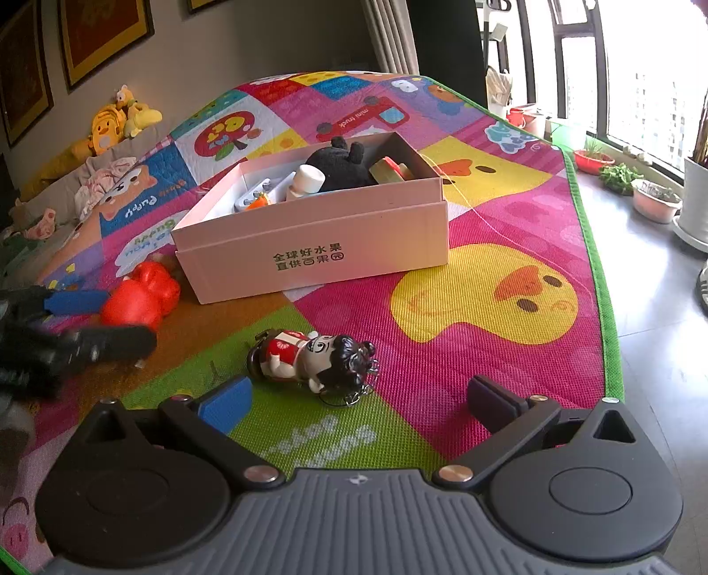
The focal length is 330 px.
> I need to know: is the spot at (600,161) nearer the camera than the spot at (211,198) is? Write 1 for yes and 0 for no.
0
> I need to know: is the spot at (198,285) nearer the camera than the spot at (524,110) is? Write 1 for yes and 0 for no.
1
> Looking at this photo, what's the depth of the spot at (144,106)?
The camera is 116.4 centimeters from the spot at (144,106).
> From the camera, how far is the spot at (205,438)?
6.6 centimeters.
